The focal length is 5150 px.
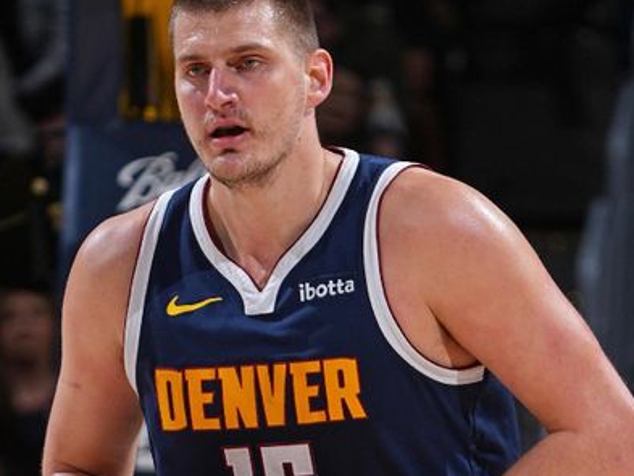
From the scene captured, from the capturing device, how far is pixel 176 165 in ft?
43.3

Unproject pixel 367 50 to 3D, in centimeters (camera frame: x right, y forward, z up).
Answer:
(20, 2028, 74)

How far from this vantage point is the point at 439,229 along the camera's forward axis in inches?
348

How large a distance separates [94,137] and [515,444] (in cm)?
415

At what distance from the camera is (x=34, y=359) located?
1942 centimetres

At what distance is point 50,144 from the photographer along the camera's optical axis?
14893 mm

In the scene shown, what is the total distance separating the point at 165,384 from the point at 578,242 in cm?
1447

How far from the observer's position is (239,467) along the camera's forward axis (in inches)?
352

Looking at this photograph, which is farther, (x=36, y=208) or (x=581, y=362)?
(x=36, y=208)

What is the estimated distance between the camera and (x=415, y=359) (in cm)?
886

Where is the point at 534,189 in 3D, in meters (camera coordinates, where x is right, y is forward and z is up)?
(1.02, 24.05, 0.23)

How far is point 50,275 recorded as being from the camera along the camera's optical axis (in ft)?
45.2

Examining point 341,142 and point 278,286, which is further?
point 341,142

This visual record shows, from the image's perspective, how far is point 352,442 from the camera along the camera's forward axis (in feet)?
29.1

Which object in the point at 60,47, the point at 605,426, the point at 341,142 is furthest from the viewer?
the point at 60,47

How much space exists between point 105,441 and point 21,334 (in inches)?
387

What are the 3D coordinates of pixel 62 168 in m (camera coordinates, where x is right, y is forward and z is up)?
(-0.71, 14.24, 0.19)

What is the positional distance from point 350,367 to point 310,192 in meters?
0.43

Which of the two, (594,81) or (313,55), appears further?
(594,81)

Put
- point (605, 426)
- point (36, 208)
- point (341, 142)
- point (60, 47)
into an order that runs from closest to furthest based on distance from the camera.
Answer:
point (605, 426) < point (36, 208) < point (341, 142) < point (60, 47)

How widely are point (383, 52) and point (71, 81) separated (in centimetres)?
700

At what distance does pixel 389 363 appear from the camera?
8.85 meters

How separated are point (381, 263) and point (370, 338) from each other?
5.8 inches
